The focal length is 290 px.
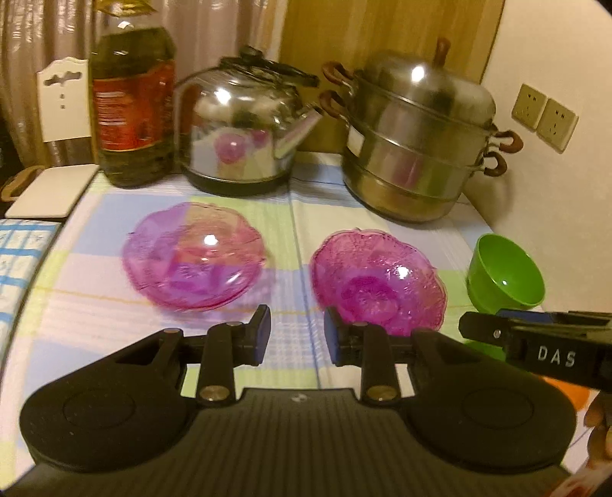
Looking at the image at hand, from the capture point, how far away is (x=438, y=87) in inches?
13.61

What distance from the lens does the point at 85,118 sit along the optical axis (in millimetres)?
934

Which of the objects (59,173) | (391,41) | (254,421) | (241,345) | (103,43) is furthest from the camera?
(59,173)

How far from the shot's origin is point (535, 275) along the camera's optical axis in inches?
13.79

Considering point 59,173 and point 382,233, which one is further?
point 59,173

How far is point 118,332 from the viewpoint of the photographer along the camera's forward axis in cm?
27.3

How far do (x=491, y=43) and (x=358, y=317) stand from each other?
28.90 inches

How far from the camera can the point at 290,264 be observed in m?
0.402

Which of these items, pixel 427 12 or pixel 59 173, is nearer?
pixel 427 12

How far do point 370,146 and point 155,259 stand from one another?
37.3 centimetres

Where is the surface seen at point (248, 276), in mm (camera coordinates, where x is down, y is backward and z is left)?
(42, -334, 59)

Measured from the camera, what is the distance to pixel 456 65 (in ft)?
1.685

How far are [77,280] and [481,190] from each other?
0.834 meters

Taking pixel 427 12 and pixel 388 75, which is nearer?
pixel 388 75

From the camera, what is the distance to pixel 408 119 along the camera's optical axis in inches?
15.05

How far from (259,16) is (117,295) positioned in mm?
1336

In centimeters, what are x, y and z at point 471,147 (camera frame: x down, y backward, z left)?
(-15.5, -39.1, -28.5)

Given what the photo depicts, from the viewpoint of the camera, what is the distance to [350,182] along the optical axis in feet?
1.706

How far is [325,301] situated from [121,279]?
26.6 cm

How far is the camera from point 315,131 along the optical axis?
0.618m

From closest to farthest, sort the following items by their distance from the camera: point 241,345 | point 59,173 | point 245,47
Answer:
point 241,345 → point 245,47 → point 59,173

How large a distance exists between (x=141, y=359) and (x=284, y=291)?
0.958ft

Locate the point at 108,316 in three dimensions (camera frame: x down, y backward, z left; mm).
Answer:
(91, -282, 230)
